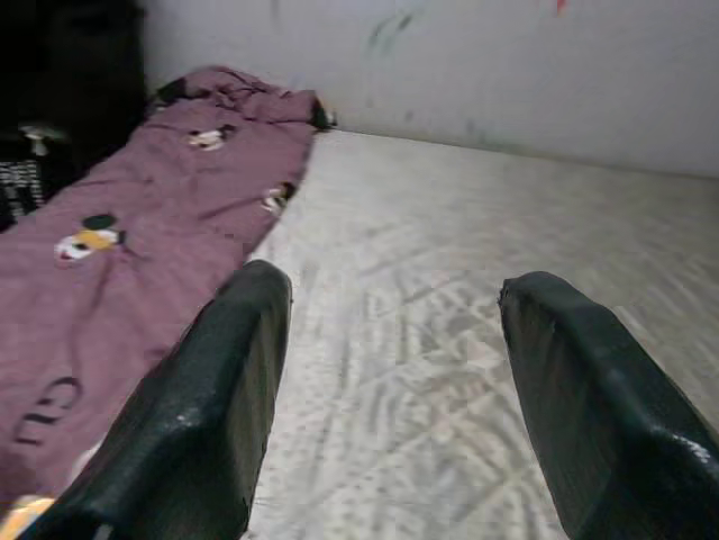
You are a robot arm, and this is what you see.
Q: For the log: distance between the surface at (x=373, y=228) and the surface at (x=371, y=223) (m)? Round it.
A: About 0.02 m apart.
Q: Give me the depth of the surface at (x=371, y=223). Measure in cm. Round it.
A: Looks like 91 cm.
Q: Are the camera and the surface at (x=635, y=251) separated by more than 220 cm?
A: No
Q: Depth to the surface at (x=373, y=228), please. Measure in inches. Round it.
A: Depth: 35 in.
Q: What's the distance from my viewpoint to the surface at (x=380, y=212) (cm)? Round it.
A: Maybe 96 cm.
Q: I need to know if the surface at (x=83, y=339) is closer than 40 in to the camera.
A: Yes
